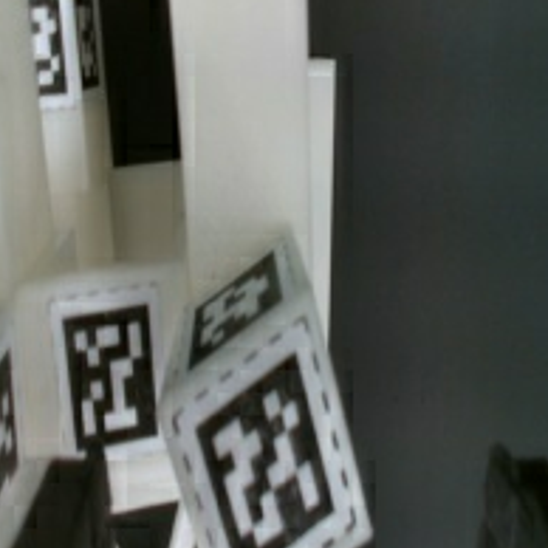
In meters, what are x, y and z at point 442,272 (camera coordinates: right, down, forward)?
(0.085, 0.000, 0.228)

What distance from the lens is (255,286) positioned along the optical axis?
96mm

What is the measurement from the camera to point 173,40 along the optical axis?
101mm

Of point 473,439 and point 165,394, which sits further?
point 473,439

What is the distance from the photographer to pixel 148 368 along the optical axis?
0.11 metres

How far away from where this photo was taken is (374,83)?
8.20 inches

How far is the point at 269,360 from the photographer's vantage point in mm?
80

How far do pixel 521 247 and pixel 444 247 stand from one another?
4.1 cm

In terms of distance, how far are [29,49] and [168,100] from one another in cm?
7.8

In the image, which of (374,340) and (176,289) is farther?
(374,340)

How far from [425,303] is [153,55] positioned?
0.15 metres

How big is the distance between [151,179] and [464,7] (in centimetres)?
15.1

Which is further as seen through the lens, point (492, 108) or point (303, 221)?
point (492, 108)

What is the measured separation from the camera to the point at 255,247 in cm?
11.0

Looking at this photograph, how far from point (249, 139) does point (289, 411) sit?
0.04m

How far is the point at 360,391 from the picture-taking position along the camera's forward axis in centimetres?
23.2

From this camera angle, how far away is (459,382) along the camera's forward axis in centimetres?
23.9

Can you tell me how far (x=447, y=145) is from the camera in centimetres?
21.8

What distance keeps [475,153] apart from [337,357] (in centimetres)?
8.8

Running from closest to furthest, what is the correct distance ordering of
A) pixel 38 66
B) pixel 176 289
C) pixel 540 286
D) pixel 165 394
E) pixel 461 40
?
pixel 165 394
pixel 176 289
pixel 38 66
pixel 461 40
pixel 540 286

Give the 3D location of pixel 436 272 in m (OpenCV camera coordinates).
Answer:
(0.082, 0.000, 0.228)

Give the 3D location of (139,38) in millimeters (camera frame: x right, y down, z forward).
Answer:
(-58, -57, 191)

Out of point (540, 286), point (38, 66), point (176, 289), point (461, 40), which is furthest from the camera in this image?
point (540, 286)
